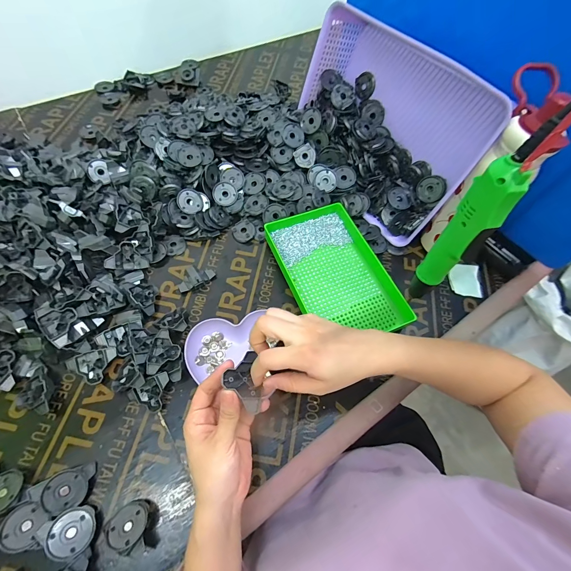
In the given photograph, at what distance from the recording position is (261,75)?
76.9 centimetres

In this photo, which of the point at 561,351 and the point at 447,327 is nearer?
the point at 447,327

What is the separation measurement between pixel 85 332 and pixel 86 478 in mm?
179

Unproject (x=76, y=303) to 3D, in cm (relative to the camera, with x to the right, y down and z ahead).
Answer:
(-29.3, 2.6, 42.3)

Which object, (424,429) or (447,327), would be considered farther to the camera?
(424,429)

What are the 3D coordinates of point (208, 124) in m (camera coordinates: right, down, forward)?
(-0.143, -0.299, 0.562)

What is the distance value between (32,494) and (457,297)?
0.62m

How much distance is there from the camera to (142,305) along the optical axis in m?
0.45

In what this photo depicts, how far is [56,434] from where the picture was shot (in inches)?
14.92

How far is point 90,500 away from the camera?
13.65 inches

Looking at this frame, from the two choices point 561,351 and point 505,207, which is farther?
point 561,351

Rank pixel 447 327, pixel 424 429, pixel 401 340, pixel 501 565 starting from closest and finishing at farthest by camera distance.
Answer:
pixel 501 565 < pixel 401 340 < pixel 447 327 < pixel 424 429

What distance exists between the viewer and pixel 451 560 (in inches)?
8.30

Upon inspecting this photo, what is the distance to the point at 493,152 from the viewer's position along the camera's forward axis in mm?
386

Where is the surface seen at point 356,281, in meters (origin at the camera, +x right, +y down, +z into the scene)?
(0.117, -0.006, 0.497)

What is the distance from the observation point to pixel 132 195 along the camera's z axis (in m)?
0.51

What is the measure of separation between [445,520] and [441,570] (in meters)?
0.04

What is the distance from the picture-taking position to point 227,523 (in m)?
0.29

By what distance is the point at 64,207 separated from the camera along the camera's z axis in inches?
18.81

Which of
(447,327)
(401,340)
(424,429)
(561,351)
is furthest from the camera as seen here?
(561,351)

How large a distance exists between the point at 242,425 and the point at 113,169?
0.46 meters

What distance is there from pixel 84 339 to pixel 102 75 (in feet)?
2.04

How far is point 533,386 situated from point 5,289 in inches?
26.07
